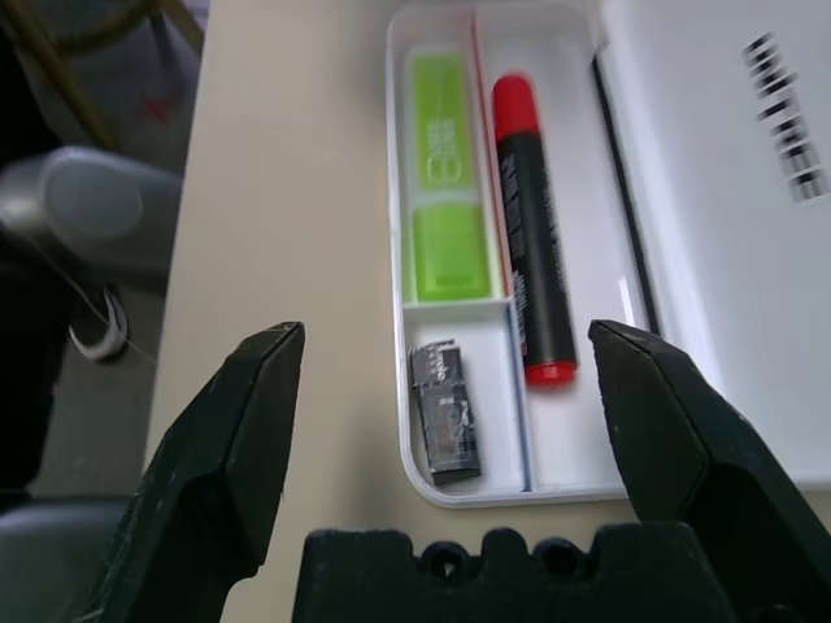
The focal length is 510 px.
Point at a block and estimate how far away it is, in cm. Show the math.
Position in the image: (446, 415)
Opposite edges: (430, 344), (457, 472)
Apparent span = sqrt((457 - 430)**2 + (472 - 344)**2) = 131 px
Physical span ~ 4.0 cm
Distance = focal length * physical span / apparent span = 510 * 4.0 / 131 = 15.6 cm
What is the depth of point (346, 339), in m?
0.180
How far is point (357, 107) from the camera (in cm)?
21.7
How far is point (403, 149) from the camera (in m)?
0.204
